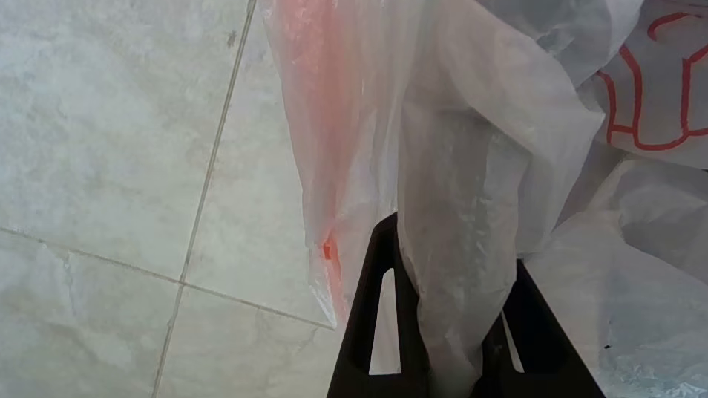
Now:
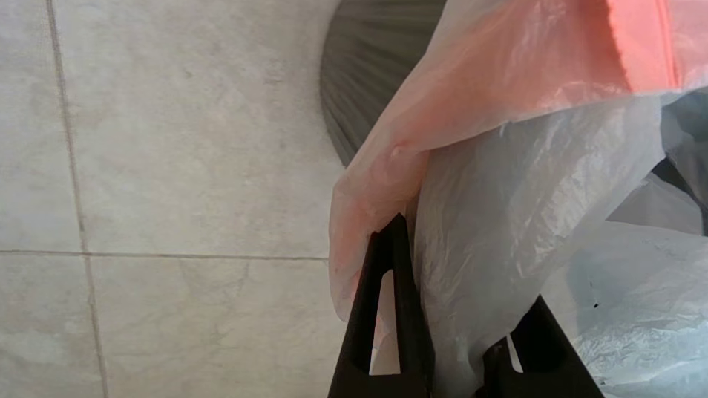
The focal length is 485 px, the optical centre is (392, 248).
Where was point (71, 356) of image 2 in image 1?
[136, 365]
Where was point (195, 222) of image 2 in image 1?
[283, 281]
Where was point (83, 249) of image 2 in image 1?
[181, 279]
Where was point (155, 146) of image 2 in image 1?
[273, 211]
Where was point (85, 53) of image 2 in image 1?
[245, 125]
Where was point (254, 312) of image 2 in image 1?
[305, 373]
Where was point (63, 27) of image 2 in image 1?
[235, 102]
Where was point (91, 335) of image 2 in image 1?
[159, 353]
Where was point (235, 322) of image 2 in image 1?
[286, 377]
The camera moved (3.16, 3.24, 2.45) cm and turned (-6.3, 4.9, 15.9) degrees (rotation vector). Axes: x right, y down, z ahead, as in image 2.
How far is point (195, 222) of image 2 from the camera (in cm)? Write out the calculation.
Match in image 1: (283, 281)
Lens distortion: small
With the camera's turn undone = (283, 281) rotated by (6.3, -4.9, -15.9) degrees = (246, 263)
Shift in x = 246 - 195 = 51 px
Pixels from centre = 246 - 392 = -146 px
Depth = (focal length * move right - pixels from centre * move ahead) / shift = (485 * 3.16 - (-146) * 2.45) / 51 = (1532.6 - (-357.7)) / 51 = 1890.3 / 51 = 37.1 cm
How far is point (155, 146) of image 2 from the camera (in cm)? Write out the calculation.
Match in image 1: (273, 211)
Lens distortion: small
With the camera's turn undone = (273, 211) rotated by (6.3, -4.9, -15.9) degrees = (214, 197)
Shift in x = 214 - 155 = 59 px
Pixels from centre = 214 - 392 = -178 px
Depth = (focal length * move right - pixels from centre * move ahead) / shift = (485 * 3.16 - (-178) * 2.45) / 59 = (1532.6 - (-436.1)) / 59 = 1968.7 / 59 = 33.4 cm
